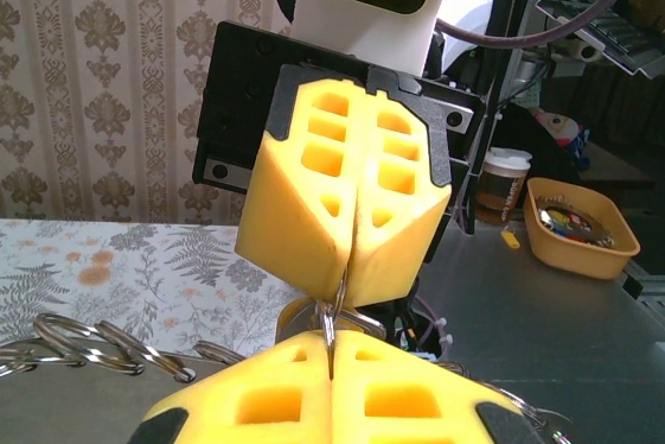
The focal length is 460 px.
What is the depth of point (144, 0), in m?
0.66
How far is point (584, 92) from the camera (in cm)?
361.3
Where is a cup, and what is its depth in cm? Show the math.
Location: (505, 165)
Edge pixels: (490, 222), (511, 149)
Apparent span = sqrt((511 - 490)^2 + (222 - 149)^2) = 76 px
Real span ≈ 14.2 cm
Depth = focal length * real span / apparent span = 460 * 14.2 / 76 = 85.9 cm
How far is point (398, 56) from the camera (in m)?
0.17
